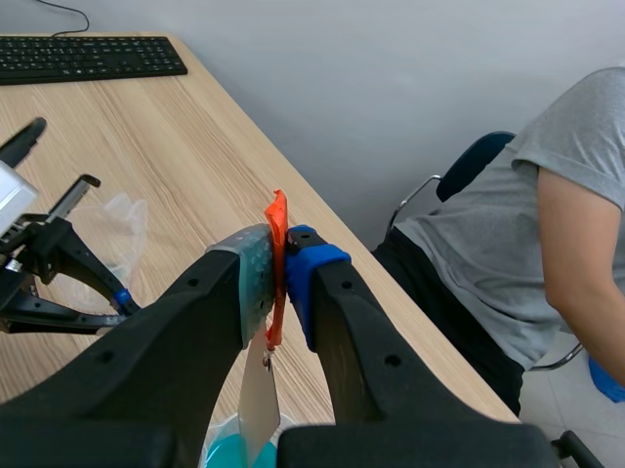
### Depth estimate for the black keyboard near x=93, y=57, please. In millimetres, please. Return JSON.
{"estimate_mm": 671}

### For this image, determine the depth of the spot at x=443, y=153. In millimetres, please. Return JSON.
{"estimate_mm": 988}

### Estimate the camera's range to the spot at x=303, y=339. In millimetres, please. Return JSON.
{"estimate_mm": 472}

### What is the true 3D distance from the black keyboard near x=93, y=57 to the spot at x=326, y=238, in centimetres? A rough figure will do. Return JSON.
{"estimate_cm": 53}

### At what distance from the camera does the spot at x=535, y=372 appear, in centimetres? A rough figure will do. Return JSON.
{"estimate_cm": 146}

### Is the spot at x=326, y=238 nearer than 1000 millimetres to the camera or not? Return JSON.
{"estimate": true}

